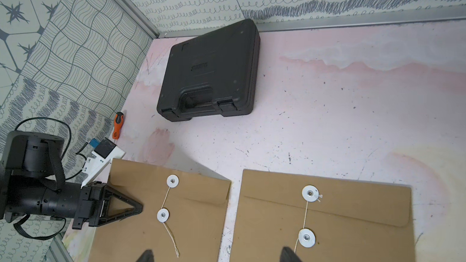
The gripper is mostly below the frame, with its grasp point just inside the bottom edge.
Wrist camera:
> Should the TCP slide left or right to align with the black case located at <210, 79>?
left
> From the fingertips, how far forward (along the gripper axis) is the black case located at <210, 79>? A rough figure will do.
37 centimeters
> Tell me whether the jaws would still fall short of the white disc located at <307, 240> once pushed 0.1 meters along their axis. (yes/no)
yes
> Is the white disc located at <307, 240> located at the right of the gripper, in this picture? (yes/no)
yes
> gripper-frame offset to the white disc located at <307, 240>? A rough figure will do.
right 14 centimeters, down 16 centimeters, forward 15 centimeters
